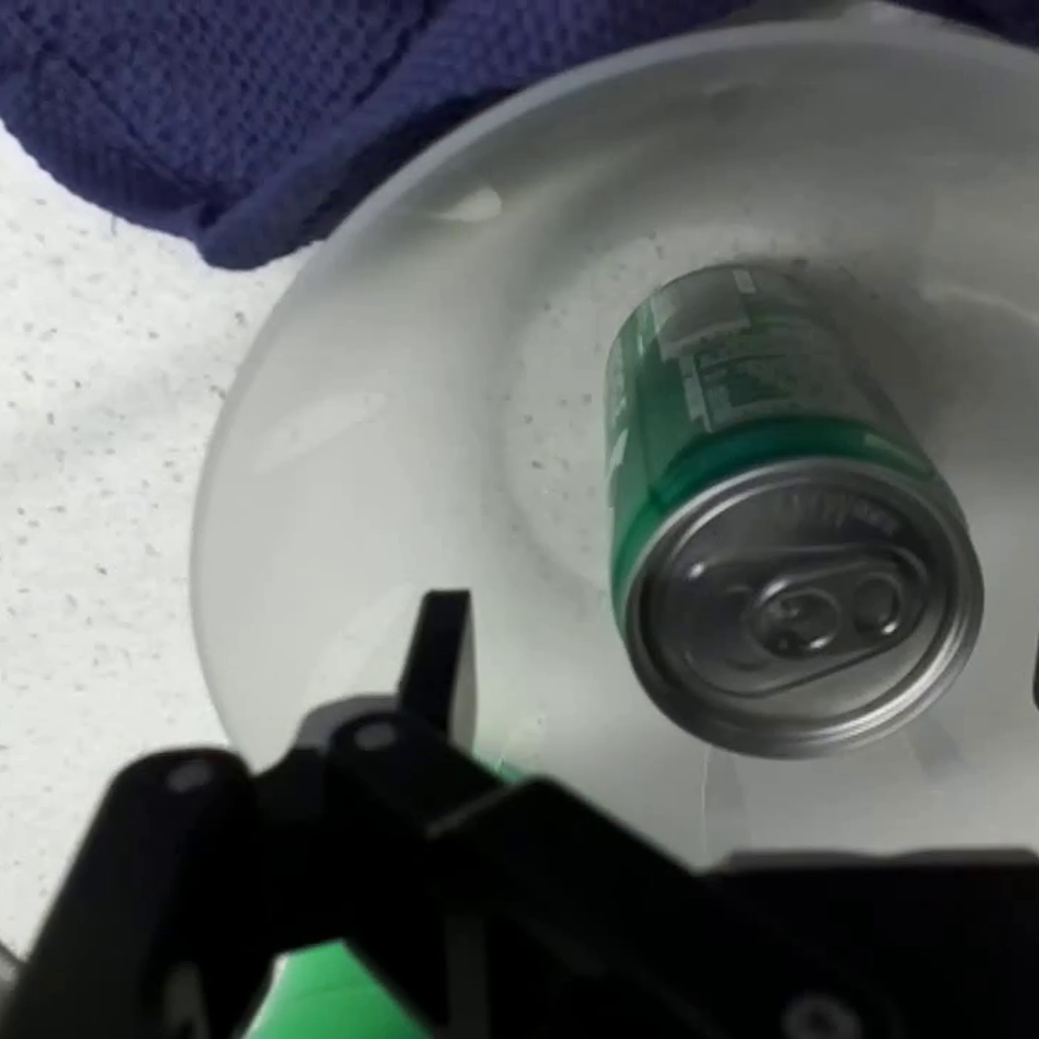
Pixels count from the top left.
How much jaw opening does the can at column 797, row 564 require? 0.050 m.
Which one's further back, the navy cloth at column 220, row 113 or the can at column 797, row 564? The navy cloth.
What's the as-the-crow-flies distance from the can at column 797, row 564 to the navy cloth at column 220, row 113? 0.155 m.
